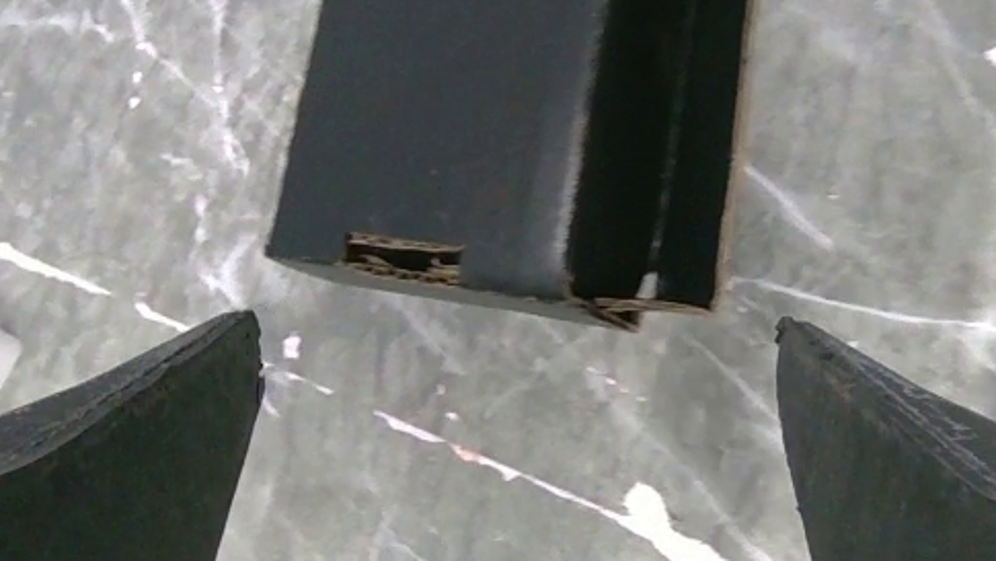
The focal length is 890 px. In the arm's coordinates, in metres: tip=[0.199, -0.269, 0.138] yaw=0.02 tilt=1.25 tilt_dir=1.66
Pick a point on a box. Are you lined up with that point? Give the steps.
Box: pixel (514, 142)
Going straight down, the gripper lands at: (621, 431)
Error right in the picture: about 0.000 m
Error up in the picture: about 0.034 m
Picture right, in the arm's axes = (cos(yaw), sin(yaw)) = (cos(0.02), sin(0.02)) = (1.000, 0.020)
Picture up, in the arm's axes = (-sin(yaw), cos(yaw)) = (-0.020, 1.000)
Move = error right * picture right + error up * picture up = 0.000 * (1.000, 0.020) + 0.034 * (-0.020, 1.000) = (-0.001, 0.034) m
Goal = tip + move = (0.199, -0.269) + (-0.001, 0.034) = (0.198, -0.235) m
Length of the move = sqrt((-0.001)^2 + 0.034^2) = 0.034 m
Lined up (within 0.02 m)? 0.034 >= 0.02, so no
